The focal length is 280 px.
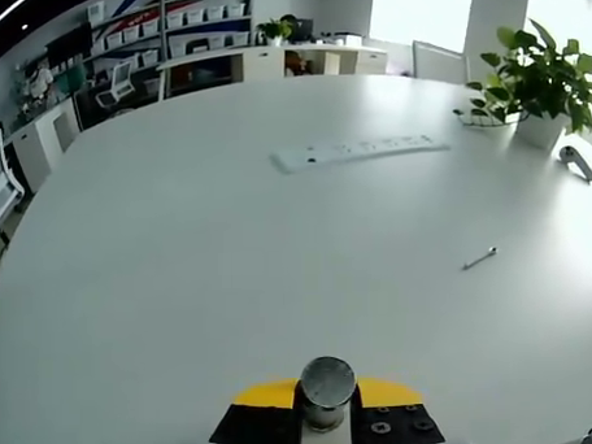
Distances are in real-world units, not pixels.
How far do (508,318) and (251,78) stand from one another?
2647mm

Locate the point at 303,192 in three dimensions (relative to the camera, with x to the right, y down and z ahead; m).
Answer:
(0.007, -0.030, 0.283)

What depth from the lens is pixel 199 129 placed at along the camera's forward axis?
0.449 metres

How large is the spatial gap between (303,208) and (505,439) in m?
0.255

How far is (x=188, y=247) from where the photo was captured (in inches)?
8.90

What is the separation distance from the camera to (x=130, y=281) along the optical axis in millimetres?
198

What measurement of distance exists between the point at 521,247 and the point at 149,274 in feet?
1.188

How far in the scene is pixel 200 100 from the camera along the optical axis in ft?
2.045

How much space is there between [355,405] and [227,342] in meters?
0.107

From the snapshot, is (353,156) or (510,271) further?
(353,156)

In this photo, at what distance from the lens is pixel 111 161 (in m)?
0.390

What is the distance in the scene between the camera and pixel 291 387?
3.57 inches

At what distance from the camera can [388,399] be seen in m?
0.076

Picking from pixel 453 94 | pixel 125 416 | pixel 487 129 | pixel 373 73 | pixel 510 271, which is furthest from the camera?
pixel 373 73

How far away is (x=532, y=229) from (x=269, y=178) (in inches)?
12.81

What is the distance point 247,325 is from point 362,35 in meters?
4.355

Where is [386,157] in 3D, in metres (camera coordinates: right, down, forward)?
(0.119, -0.089, 0.350)

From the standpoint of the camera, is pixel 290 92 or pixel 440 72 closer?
pixel 290 92

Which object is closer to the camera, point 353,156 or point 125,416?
point 125,416

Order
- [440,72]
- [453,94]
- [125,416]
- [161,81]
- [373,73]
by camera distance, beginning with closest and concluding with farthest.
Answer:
1. [125,416]
2. [453,94]
3. [440,72]
4. [161,81]
5. [373,73]

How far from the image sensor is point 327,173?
1.028ft

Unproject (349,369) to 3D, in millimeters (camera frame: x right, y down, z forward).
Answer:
(19, 53, 87)

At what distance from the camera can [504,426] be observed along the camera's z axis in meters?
0.097
